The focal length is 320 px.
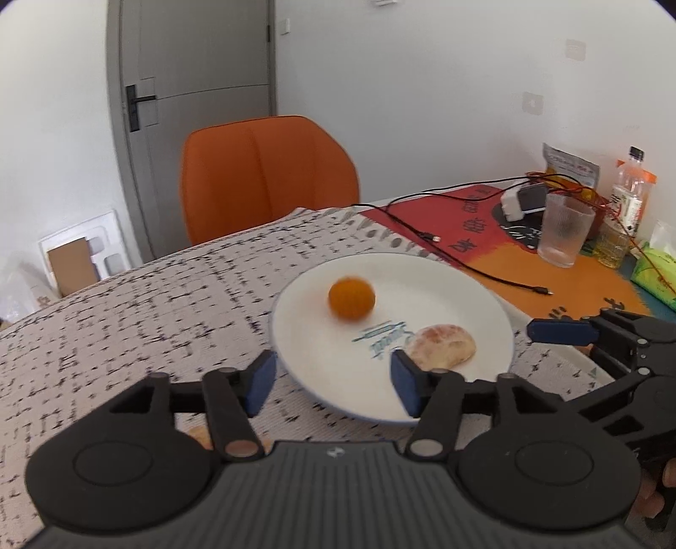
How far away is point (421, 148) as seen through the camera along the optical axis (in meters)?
0.926

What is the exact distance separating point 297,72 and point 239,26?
44.2 centimetres

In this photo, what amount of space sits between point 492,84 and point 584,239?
1.749 feet

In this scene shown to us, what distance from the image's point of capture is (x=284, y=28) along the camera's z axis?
1.197 m

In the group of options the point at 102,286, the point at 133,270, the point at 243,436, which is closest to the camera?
the point at 243,436

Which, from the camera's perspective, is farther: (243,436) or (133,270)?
(133,270)

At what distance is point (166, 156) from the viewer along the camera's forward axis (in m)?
1.297

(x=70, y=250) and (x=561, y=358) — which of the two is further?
(x=70, y=250)

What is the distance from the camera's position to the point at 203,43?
1.105m

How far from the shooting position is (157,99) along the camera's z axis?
112.9cm

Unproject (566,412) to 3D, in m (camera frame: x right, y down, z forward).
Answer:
(0.060, 0.034, 0.060)

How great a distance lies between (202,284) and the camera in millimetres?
347

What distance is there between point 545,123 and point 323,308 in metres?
0.721

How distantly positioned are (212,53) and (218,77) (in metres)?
0.137

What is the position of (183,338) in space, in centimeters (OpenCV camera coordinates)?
(-14.6, 5.5, 27.7)

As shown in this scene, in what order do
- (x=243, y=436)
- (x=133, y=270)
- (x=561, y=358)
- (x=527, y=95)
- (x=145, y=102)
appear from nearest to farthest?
(x=243, y=436), (x=561, y=358), (x=133, y=270), (x=527, y=95), (x=145, y=102)

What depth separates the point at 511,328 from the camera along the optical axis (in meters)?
0.231

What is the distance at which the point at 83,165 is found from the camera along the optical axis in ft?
3.417

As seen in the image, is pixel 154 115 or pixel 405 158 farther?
pixel 154 115

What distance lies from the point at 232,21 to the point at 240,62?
25.4cm

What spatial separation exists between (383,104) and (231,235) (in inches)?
32.02

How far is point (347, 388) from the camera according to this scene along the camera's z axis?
0.750 feet

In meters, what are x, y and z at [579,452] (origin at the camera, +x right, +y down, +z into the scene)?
(0.054, 0.038, 0.045)
